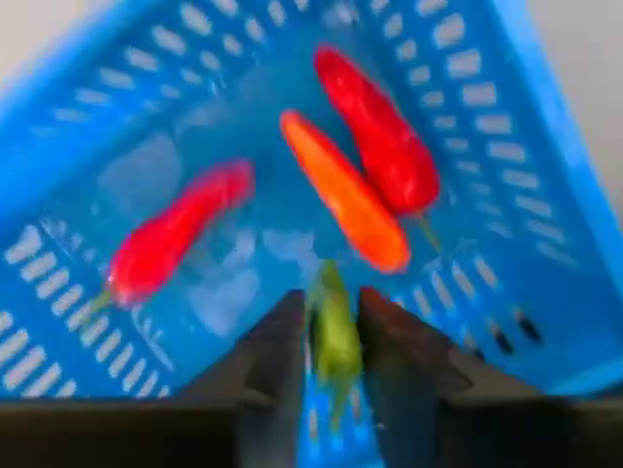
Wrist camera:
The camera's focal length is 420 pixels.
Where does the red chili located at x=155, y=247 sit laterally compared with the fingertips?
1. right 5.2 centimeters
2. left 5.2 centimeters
2. left 5.2 centimeters

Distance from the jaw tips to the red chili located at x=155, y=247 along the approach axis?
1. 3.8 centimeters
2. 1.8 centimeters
2. 1.8 centimeters

